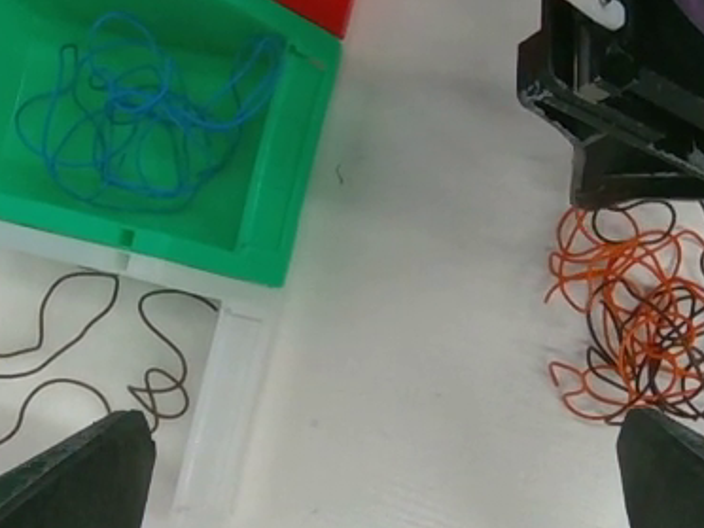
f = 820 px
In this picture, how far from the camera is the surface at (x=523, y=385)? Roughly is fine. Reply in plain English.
That's 15 inches.
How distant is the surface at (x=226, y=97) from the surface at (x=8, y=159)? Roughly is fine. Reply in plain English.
Roughly 5 inches.
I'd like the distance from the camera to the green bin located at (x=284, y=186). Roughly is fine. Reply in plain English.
About 15 inches from the camera.
